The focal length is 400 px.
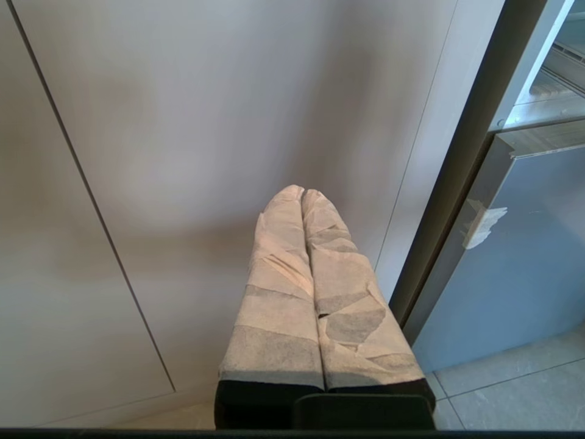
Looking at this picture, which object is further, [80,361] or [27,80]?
[80,361]

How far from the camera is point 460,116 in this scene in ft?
2.109

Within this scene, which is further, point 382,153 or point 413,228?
point 413,228

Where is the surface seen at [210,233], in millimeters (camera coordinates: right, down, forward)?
(-127, 20, 603)

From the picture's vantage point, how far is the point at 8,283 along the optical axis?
21.19 inches

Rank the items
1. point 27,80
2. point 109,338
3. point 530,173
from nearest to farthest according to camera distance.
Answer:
point 27,80, point 530,173, point 109,338

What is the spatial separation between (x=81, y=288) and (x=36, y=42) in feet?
1.225

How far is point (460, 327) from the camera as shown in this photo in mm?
963

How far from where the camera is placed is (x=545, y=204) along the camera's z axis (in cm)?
68.5

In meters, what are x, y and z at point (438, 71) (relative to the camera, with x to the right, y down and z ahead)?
(0.187, -0.193, 0.532)

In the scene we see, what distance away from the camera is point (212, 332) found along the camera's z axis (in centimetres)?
80.8

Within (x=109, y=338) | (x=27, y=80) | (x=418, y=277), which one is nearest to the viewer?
(x=27, y=80)

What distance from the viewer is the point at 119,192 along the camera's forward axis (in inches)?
19.58

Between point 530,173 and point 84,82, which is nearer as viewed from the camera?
point 84,82

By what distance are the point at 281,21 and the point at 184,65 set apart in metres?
0.111

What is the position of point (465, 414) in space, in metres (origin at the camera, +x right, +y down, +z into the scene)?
(0.465, 0.527, 1.102)

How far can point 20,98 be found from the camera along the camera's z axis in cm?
38.0

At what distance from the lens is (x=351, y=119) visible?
0.541 metres

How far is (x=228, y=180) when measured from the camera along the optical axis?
21.38 inches

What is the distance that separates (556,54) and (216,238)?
0.548 meters

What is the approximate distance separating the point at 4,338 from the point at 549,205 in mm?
925

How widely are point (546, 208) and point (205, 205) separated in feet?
1.852

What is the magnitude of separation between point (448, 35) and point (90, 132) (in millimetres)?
438
